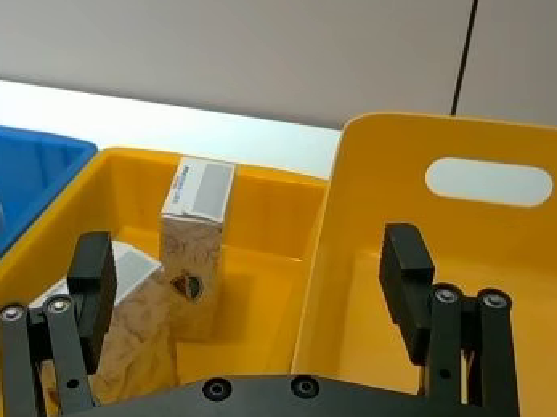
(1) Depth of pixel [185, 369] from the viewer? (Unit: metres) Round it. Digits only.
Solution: 0.38
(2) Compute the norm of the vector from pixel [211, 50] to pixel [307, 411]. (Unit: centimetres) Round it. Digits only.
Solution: 54
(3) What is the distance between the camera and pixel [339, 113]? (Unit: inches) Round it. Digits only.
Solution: 24
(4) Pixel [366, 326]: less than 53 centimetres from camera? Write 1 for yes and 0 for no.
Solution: 1
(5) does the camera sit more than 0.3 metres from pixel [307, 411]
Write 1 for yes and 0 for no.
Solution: 0
